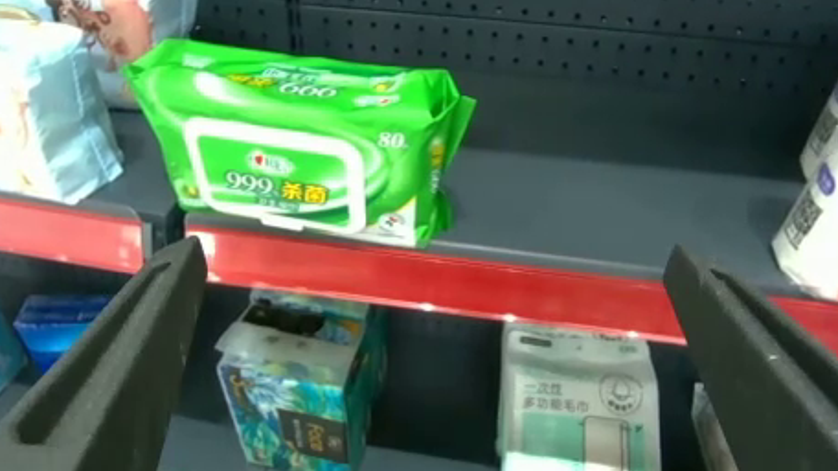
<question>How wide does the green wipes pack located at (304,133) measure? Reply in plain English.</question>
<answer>The green wipes pack located at (304,133): about 0.107m.</answer>
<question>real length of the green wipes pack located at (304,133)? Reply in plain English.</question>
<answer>0.187m end to end.</answer>
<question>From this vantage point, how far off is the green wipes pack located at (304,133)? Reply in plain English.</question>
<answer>I'd say 0.348m.</answer>
